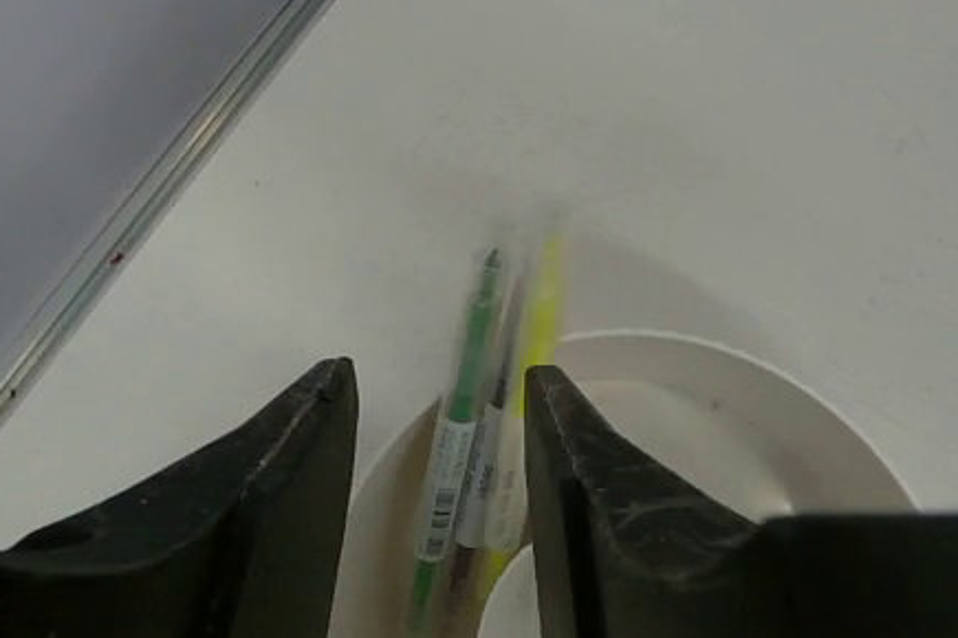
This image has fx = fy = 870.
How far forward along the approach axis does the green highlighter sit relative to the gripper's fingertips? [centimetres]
about 2.8 cm
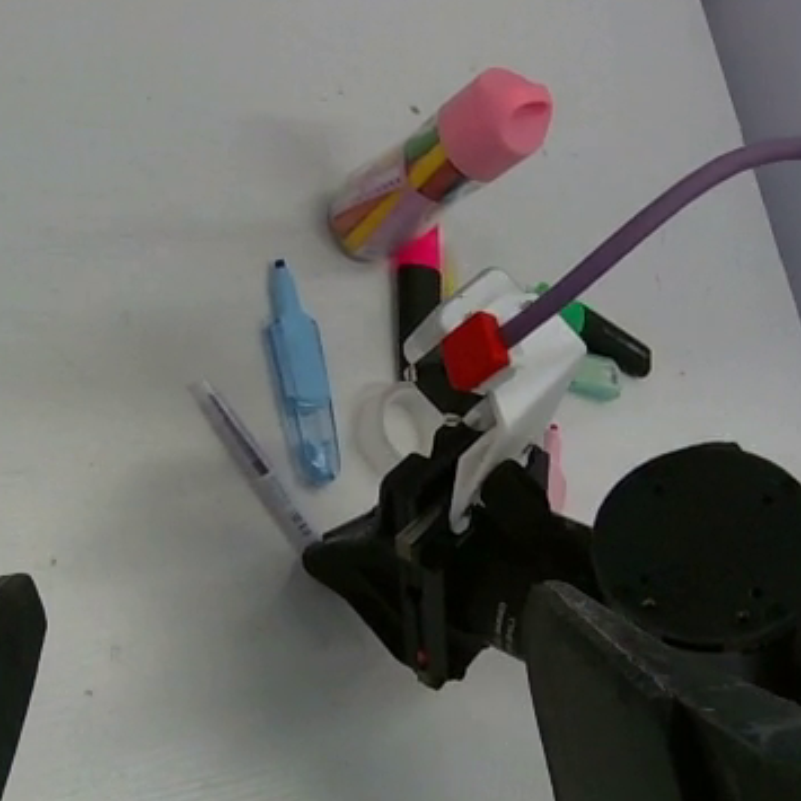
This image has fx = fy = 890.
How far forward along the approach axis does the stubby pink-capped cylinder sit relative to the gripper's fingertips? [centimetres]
about 28.6 cm
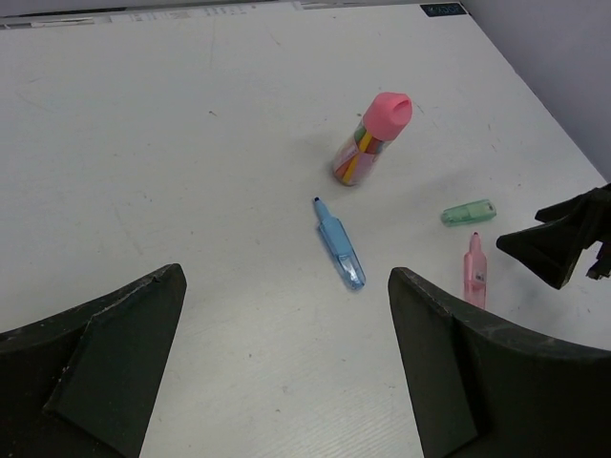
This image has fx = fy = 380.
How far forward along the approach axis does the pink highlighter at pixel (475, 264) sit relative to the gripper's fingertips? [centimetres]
about 18.2 cm
